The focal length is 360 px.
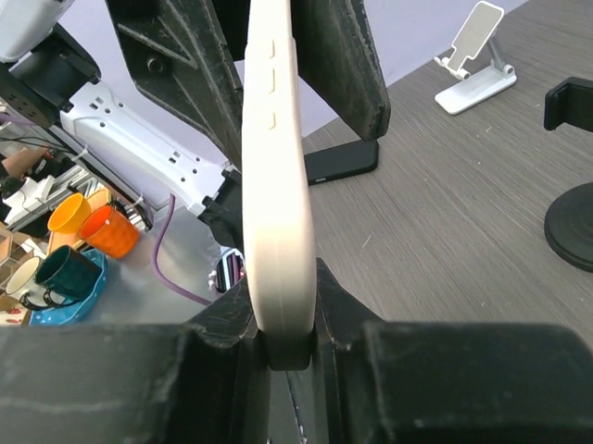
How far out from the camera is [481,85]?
56.8 cm

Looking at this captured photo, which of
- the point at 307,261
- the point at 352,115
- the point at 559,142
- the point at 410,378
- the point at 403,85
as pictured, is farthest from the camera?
the point at 403,85

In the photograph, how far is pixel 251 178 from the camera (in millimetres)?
66

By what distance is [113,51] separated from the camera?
61.3 cm

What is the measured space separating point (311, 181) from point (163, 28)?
0.499 meters

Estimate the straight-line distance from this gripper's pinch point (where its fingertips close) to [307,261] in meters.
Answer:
0.089

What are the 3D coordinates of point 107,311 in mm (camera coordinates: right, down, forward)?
(-362, 171, 683)

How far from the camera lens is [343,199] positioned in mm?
571

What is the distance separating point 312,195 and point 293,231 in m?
0.555

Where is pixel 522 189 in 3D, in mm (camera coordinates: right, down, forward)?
(273, -39, 438)

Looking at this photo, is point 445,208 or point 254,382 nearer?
point 254,382

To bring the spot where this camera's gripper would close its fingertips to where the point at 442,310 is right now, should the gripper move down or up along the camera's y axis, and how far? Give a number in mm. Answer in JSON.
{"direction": "down", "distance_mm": 79}

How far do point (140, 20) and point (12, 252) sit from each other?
283.8cm

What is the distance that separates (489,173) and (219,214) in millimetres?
356

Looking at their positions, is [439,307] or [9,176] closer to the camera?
[439,307]

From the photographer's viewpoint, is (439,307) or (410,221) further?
(410,221)

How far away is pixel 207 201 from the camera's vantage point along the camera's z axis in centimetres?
45.5

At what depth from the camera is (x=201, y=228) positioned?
707 mm

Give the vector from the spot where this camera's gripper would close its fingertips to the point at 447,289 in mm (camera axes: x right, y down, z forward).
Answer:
(171, 58, 257)

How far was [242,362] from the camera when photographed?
0.187 ft

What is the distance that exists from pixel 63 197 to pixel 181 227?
65.9 centimetres

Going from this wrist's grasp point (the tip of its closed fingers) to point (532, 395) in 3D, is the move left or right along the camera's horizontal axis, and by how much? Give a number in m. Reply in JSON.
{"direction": "right", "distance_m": 0.022}

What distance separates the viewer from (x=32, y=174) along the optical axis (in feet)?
3.943

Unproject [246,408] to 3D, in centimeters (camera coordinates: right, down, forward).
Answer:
(-0.9, 3.3, 6.4)

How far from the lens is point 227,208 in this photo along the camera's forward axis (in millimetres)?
463

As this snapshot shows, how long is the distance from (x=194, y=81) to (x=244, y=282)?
71 mm

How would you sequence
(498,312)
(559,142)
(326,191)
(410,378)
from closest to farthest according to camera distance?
(410,378) → (498,312) → (559,142) → (326,191)
